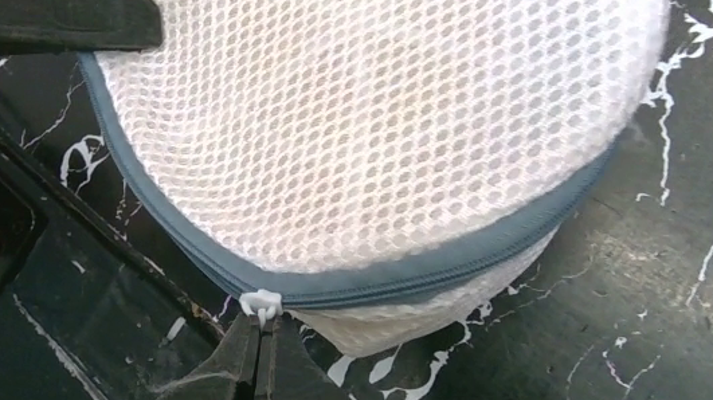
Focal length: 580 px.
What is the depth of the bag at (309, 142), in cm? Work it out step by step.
Real size ≈ 12.6 cm
Opposite edges: (106, 142), (611, 142)
Apparent size = 611 - 106 = 505 px
Distance from the camera = focal length × real size / apparent size = 580 × 12.6 / 505 = 14.5 cm
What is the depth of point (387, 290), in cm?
13.0
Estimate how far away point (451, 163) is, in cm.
12.9
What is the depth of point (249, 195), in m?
0.144
